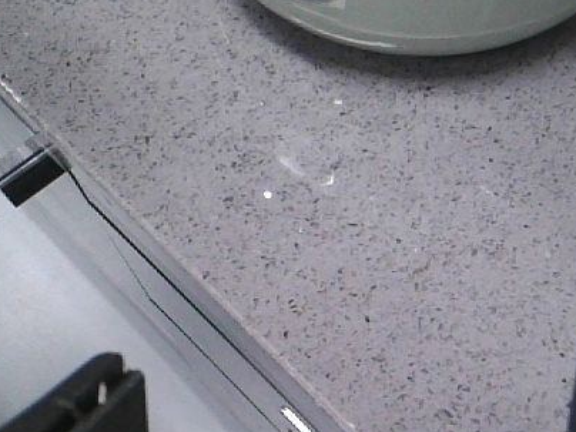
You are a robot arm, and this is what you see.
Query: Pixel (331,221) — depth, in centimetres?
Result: Looks like 31.8 centimetres.
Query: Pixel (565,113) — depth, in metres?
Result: About 0.338 metres.
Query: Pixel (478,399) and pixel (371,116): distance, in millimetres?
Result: 144 millimetres
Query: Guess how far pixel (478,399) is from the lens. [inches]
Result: Looks like 10.8 inches.
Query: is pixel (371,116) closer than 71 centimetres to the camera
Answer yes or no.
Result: Yes.
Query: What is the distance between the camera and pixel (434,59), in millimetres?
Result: Approximately 359 millimetres.
